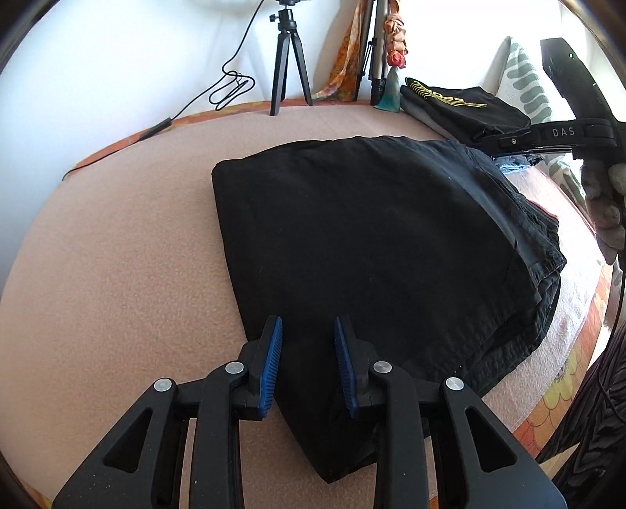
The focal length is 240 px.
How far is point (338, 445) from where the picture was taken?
0.09m

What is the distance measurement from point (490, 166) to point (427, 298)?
0.802 ft

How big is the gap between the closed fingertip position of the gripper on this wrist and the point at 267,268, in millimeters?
42

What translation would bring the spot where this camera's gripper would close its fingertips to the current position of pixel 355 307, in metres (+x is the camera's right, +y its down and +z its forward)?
(0.028, -0.008, 0.004)

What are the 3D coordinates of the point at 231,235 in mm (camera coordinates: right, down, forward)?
(-55, -17, 168)

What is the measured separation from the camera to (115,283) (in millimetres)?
150

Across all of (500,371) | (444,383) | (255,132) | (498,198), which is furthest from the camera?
(255,132)

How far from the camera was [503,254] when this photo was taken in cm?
14.3

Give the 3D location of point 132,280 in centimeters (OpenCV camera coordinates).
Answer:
(-13.9, 1.6, 15.3)

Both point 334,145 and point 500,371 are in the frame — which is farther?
point 334,145

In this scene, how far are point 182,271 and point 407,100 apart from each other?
19.89 inches

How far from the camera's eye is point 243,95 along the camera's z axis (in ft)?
1.33

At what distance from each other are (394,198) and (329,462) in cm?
18.5

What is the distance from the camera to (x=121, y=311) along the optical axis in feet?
0.45

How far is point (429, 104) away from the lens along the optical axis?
336 mm

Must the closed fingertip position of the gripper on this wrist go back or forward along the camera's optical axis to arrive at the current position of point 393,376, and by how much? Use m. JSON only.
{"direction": "back", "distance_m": 0.060}

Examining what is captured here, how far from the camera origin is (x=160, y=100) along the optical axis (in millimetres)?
340

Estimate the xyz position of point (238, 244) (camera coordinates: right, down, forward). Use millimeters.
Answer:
(-48, -10, 162)

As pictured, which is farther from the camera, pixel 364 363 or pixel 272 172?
pixel 272 172

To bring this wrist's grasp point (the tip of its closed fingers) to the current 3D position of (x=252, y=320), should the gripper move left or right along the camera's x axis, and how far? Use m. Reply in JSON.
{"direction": "left", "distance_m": 0.032}

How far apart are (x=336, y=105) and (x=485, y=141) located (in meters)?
0.29

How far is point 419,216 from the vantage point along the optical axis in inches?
6.71

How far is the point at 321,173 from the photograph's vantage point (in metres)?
0.20

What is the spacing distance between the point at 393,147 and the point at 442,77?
21.16 inches

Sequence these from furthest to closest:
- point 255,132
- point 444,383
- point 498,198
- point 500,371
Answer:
point 255,132 → point 498,198 → point 500,371 → point 444,383

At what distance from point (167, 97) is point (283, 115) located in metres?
0.26

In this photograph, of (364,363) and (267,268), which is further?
(267,268)
